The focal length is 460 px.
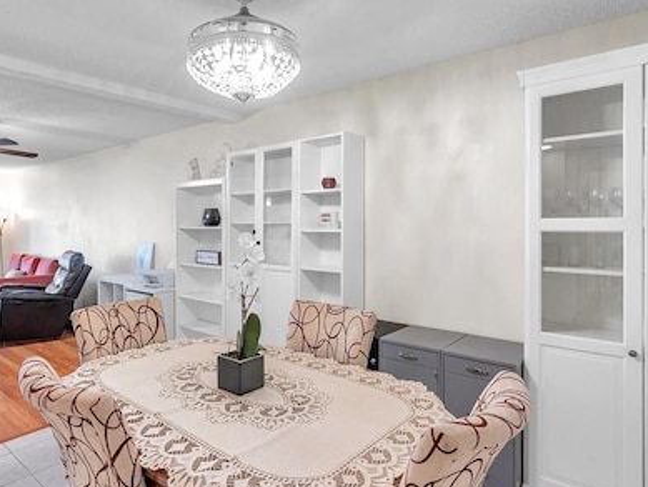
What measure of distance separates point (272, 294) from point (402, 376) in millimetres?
1232

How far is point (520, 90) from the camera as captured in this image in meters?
2.81

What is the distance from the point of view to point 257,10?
7.15ft

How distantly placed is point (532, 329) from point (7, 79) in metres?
3.67

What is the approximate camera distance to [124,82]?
3182 millimetres

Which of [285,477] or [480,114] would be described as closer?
[285,477]

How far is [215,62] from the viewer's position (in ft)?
5.77

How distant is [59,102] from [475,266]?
11.5 ft

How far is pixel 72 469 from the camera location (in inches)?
52.2

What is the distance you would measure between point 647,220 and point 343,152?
1708 millimetres

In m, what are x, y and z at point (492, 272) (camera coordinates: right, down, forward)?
(0.99, 0.17, 2.95)

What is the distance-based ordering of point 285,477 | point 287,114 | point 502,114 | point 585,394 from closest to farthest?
point 285,477 < point 585,394 < point 502,114 < point 287,114

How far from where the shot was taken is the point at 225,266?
389cm

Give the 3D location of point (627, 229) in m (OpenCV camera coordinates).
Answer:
(1.35, -0.07, 2.29)

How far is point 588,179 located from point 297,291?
1935mm

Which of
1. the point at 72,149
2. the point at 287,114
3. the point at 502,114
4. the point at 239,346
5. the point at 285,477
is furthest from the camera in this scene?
the point at 72,149

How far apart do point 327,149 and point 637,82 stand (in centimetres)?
191

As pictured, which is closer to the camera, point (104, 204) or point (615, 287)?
point (615, 287)

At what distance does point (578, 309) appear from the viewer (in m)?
2.56

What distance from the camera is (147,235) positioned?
5281mm

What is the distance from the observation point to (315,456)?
1.33m

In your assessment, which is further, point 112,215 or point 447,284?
point 112,215

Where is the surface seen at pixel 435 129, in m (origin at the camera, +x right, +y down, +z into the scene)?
(0.72, -0.76, 3.12)
